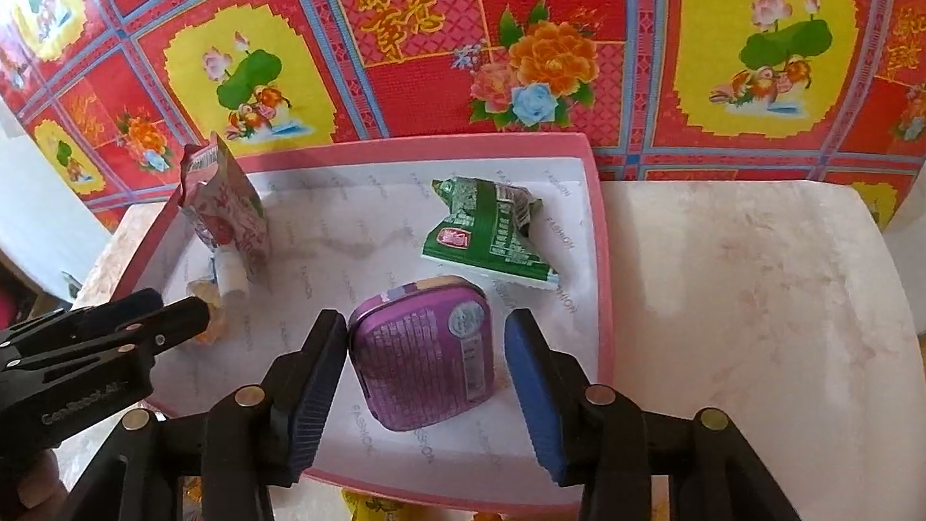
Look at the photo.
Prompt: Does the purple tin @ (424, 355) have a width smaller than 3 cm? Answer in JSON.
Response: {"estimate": false}

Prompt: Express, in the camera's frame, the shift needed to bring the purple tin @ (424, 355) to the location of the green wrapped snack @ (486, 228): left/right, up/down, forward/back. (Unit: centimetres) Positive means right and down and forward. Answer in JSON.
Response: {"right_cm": 2.4, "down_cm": -3.8, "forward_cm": 3.9}

